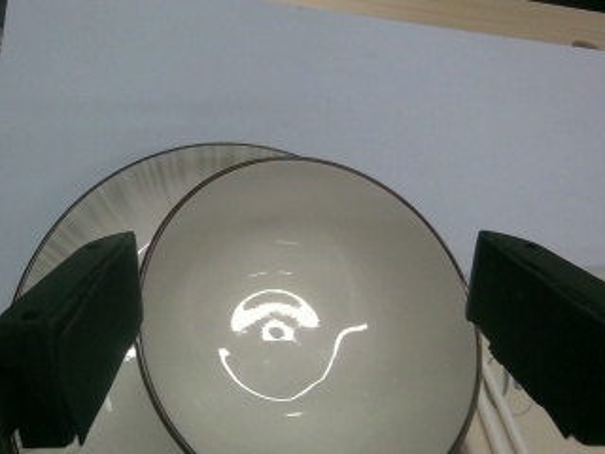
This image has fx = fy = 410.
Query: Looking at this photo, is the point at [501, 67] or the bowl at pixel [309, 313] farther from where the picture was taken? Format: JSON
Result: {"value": "point at [501, 67]"}
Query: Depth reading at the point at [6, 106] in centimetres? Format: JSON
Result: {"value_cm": 21.0}
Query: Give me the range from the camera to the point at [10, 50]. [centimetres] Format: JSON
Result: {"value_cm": 22.6}
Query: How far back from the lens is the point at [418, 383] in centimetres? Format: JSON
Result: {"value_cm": 15.6}
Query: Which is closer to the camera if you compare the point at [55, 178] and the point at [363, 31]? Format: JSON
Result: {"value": "point at [55, 178]"}
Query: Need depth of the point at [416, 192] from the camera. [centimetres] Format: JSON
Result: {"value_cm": 27.2}
